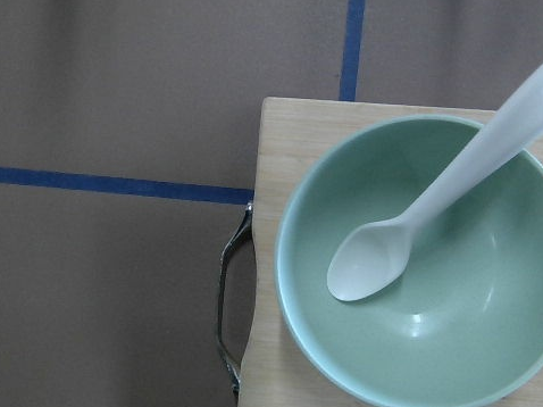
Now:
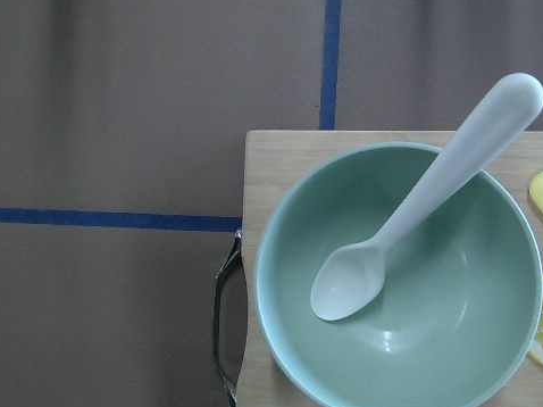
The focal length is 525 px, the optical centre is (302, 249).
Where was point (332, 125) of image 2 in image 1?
[353, 97]
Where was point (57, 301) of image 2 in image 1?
[50, 270]
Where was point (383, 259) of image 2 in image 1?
[409, 239]
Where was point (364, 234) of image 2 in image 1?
[389, 212]
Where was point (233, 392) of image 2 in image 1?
[236, 372]
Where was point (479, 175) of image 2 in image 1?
[521, 154]
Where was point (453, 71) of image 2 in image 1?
[482, 47]
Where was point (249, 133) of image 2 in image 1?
[266, 100]
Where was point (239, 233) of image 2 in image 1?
[250, 206]
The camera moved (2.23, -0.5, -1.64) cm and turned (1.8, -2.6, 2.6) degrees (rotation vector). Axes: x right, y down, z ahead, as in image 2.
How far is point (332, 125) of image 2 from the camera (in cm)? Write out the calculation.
In image 1: (353, 97)
Lens distortion: small
With the camera's turn undone = (353, 97) rotated by (-1.8, 2.6, -2.6) degrees = (370, 111)
Disparity in x = 370 - 332 = 38 px
Pixels from centre = 370 - 302 = 68 px
Depth = (focal length * move right - pixels from centre * move ahead) / disparity = (525 * 2.23 - 68 * (-1.64)) / 38 = (1170.75 - (-111.52)) / 38 = 1282.27 / 38 = 33.7 cm
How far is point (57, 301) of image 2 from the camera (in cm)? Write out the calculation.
In image 1: (50, 270)
Lens distortion: small
With the camera's turn undone = (50, 270) rotated by (-1.8, 2.6, -2.6) degrees = (80, 297)
Disparity in x = 80 - 57 = 23 px
Pixels from centre = 80 - 302 = -222 px
Depth = (focal length * move right - pixels from centre * move ahead) / disparity = (525 * 2.23 - (-222) * (-1.64)) / 23 = (1170.75 - 364.08) / 23 = 806.67 / 23 = 35.1 cm
